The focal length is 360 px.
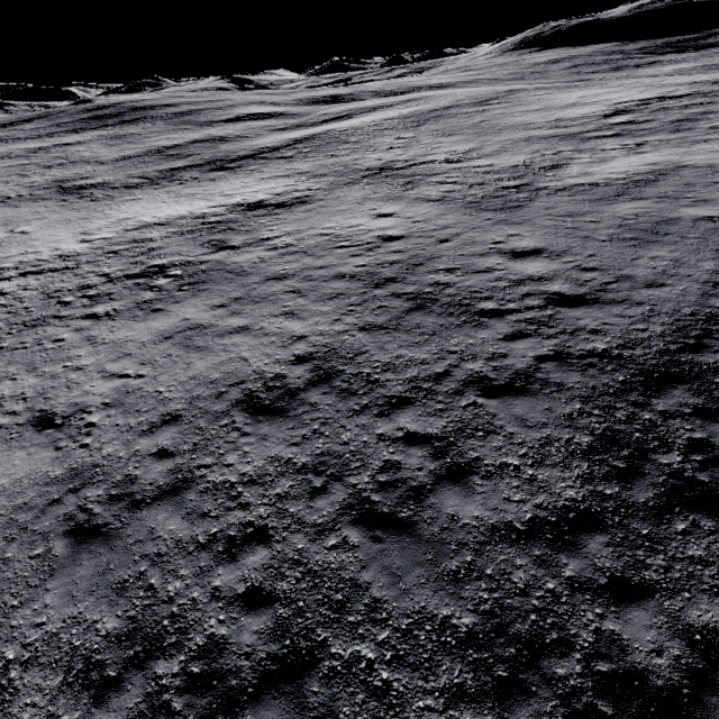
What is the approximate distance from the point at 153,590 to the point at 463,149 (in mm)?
28544

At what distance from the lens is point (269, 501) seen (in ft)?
23.8

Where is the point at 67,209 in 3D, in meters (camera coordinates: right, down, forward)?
(-23.80, -12.24, 29.34)

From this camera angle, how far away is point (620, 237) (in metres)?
12.3

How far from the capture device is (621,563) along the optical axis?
5.68 m

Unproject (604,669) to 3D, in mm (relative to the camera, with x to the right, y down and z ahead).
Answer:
(3339, 4211, 4891)

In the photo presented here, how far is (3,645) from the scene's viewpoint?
594cm

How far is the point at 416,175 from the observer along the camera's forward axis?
73.0 ft

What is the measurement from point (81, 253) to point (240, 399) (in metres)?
18.5

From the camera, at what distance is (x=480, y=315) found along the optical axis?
417 inches

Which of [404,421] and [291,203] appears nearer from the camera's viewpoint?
[404,421]

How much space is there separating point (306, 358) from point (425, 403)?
3.73 metres

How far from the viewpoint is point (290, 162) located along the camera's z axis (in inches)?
1267

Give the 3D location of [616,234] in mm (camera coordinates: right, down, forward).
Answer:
(8903, -4345, 12469)

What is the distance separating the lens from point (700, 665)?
4773 millimetres

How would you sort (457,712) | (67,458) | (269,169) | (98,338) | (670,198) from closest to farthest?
(457,712), (67,458), (98,338), (670,198), (269,169)

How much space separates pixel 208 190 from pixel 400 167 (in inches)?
633

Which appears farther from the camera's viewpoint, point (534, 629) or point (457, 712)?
point (534, 629)

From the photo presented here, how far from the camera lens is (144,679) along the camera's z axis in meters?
5.42

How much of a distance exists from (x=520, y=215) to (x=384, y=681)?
15842 millimetres

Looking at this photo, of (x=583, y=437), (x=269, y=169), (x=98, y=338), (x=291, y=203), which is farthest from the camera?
(x=269, y=169)

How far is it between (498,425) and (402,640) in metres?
4.37

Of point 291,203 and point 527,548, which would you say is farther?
point 291,203
